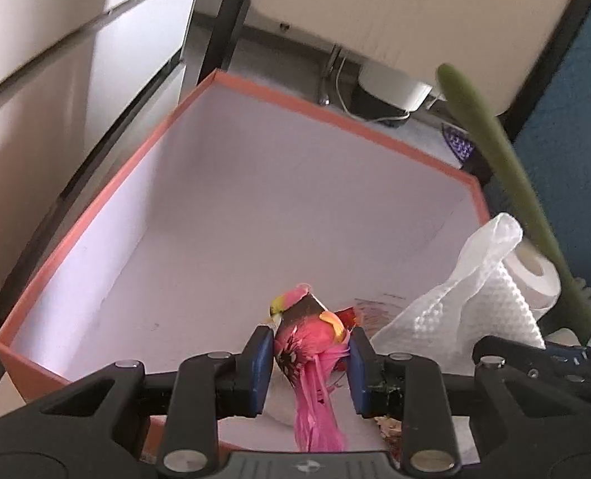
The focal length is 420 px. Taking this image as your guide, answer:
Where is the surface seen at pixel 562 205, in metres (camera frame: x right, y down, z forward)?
(0.334, -0.043, 0.448)

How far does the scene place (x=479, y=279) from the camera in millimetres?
185

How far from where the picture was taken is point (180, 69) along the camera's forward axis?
0.89m

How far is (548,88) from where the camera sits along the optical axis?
366mm

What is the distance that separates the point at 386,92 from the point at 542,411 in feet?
5.43

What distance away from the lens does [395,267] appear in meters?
0.46

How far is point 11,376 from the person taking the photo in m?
0.17

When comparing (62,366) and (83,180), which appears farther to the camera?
(83,180)

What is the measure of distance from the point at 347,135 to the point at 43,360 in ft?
1.14

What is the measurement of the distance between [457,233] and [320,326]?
327 millimetres

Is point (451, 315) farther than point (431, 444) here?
Yes

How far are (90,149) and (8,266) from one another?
9.06 inches

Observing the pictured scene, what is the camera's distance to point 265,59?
178.7 centimetres

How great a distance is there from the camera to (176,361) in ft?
1.01

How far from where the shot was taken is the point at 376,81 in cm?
156.8

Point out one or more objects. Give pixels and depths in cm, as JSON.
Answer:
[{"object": "orange-rimmed box", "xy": [99, 225], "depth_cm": 25.4}, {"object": "pink feathered bird", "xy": [306, 342], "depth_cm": 14.6}]

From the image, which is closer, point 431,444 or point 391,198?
point 431,444

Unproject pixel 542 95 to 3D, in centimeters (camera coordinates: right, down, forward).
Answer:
(26.3, -15.5, 37.4)
